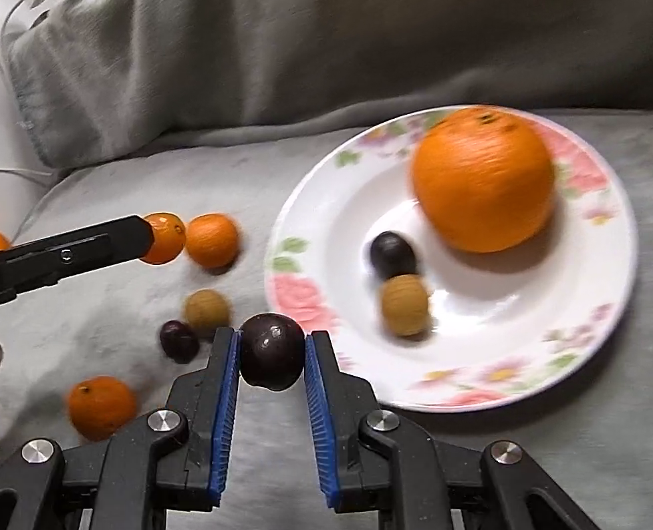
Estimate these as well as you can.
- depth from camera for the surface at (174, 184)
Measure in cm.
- ~34.6 cm
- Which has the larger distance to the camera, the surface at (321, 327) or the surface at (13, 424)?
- the surface at (13, 424)
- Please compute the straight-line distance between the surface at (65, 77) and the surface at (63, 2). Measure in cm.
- ~11.8 cm
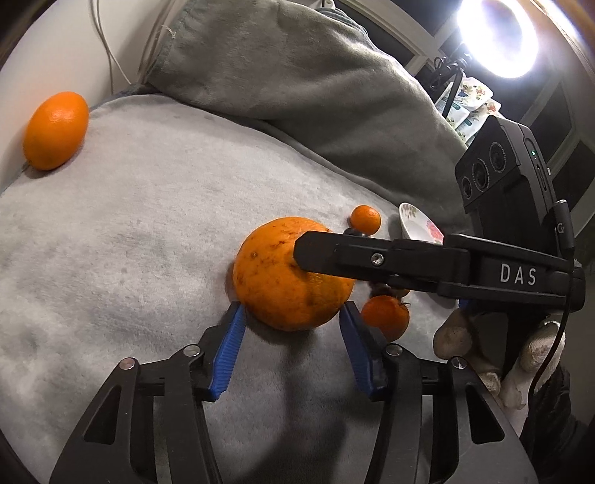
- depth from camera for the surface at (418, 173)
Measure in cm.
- ~35.5 cm
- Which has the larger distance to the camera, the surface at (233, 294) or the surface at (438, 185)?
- the surface at (438, 185)
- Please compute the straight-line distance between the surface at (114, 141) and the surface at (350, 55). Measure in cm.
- ~29.1 cm
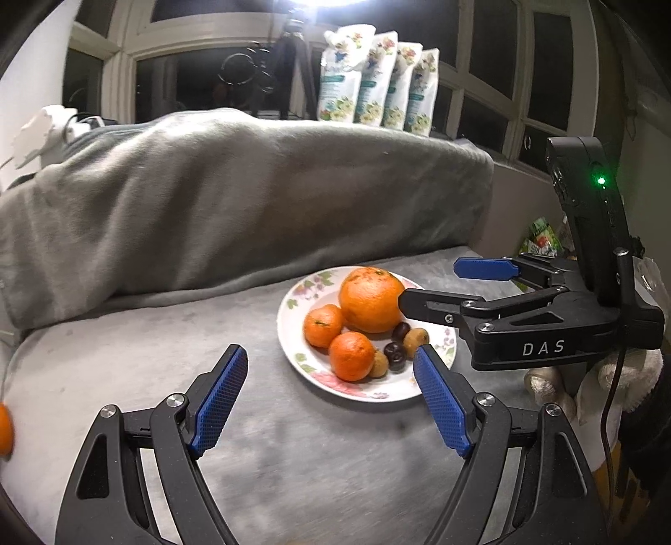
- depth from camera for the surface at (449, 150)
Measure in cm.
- ~33.6 cm
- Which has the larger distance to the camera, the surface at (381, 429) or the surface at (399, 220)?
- the surface at (399, 220)
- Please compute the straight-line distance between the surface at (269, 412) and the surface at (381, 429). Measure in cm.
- ~9.5 cm
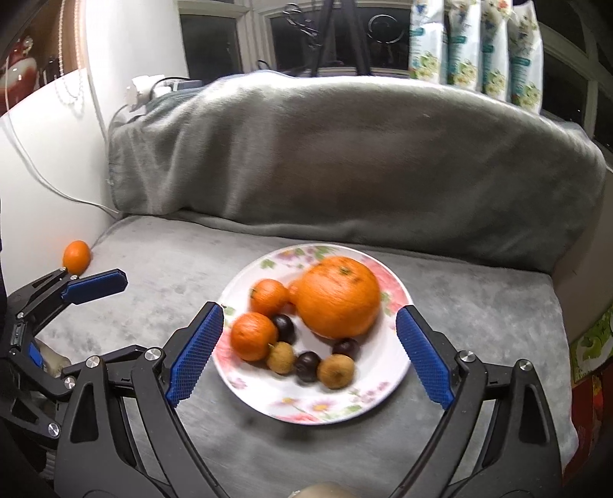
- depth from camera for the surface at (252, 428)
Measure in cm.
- ~14.3 cm
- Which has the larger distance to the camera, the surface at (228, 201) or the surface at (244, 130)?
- the surface at (228, 201)
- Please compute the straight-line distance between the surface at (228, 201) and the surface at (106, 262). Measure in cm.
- ~27.9 cm
